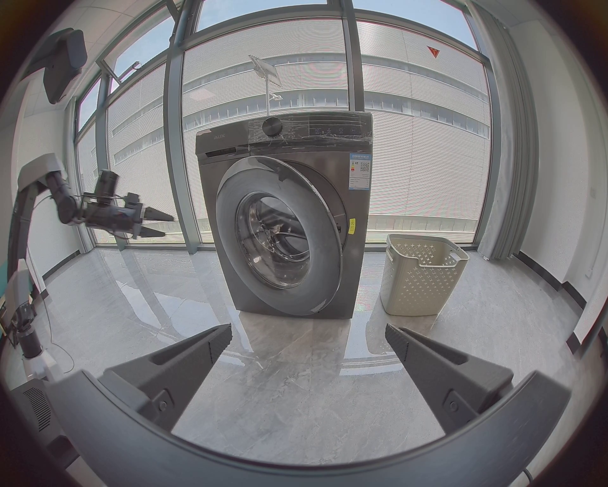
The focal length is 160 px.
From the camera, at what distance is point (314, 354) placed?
58.8cm

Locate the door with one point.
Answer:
(278,238)

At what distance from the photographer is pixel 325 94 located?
94.1cm

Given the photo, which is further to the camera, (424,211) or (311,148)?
(424,211)

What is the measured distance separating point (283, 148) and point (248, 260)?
433 millimetres

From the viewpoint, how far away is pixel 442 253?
2.439 feet

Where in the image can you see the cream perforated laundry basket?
[421, 272]

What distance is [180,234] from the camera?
4.968 ft

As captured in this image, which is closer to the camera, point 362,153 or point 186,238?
point 362,153

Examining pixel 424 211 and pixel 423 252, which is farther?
pixel 424 211

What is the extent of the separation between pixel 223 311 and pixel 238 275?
317 mm

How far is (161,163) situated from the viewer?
1163 mm

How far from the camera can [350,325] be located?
71.2cm

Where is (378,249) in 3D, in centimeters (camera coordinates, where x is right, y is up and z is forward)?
(64.1, -6.2, 136.0)

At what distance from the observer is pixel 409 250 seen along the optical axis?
0.81 meters

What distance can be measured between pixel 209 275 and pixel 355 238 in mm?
1067

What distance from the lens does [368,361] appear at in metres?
0.54

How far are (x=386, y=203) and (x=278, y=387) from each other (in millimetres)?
1360

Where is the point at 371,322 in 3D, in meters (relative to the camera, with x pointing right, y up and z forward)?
(0.323, -0.387, 0.717)
